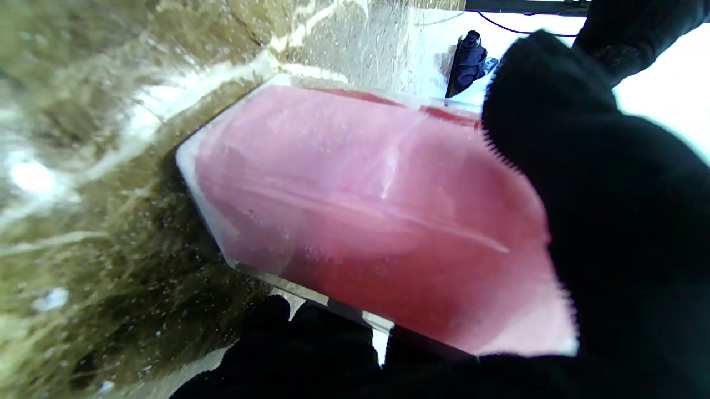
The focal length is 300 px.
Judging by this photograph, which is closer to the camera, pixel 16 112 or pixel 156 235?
pixel 16 112

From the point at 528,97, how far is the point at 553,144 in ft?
0.04

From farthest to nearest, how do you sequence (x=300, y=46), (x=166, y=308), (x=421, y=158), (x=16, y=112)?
(x=300, y=46)
(x=166, y=308)
(x=421, y=158)
(x=16, y=112)

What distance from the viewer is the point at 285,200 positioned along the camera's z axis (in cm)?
7.7

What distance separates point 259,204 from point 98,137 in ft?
0.13

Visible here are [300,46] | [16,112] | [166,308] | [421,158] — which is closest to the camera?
[16,112]

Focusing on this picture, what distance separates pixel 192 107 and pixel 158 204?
1.18 inches

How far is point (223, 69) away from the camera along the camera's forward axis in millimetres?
96

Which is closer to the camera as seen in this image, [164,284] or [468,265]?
[468,265]

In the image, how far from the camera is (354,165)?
0.262ft

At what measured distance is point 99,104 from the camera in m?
0.07

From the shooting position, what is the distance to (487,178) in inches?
2.91

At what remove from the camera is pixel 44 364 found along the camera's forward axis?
0.231 ft

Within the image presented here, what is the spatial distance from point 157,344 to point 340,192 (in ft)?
0.28

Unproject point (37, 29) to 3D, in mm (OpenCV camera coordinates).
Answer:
(-56, -31, 54)

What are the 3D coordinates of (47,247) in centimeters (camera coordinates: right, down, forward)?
(-6.5, 1.1, 6.5)

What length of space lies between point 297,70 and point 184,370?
0.13 m

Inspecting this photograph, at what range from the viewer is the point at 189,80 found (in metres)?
0.09

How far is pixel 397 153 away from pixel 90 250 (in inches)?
3.18

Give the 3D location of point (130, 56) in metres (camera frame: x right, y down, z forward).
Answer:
(-0.050, -0.033, 0.070)

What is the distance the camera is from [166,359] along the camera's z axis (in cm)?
10.7

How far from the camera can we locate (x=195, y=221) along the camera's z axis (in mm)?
102
